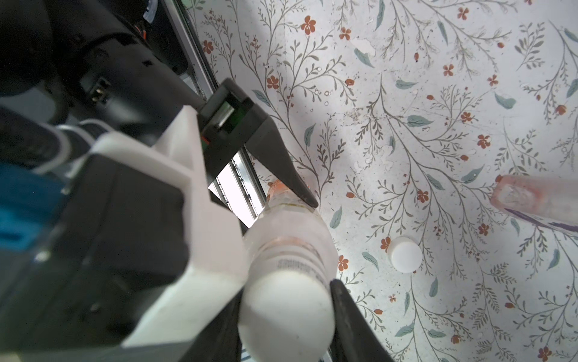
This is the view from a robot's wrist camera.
Let me know the depth of the white bottle cap at (406, 255). [centimeters] A rough figure will do. Don't use digits. -> twenty-six centimetres
What's the depth of point (311, 140) in this frame? [centimeters] A rough figure will do. Don't use digits. -> twenty-six centimetres
Looking at this photo, what's the depth of point (115, 57)? [centimeters] A rough figure will do. Don't use digits. -> ten centimetres
Distance, point (115, 57) to the white bottle cap at (406, 255)? [centimeters] A rough figure will do. Don't use digits. -> thirty-two centimetres
What is the distance between the camera and point (391, 107)? [centimeters] A rough figure will do. Don't use digits. -> twenty-five centimetres
What depth would a depth sensor at the camera report for point (506, 62)? [centimeters] A rough figure will do. Don't use digits. -> twenty-four centimetres
How far is point (459, 122) located from point (506, 62)? [centimeters] A rough figure will do. Don't use digits. -> eight centimetres
depth from camera for point (274, 36)
[centimeters] A rough figure will do. Don't use digits. -> twenty-five centimetres
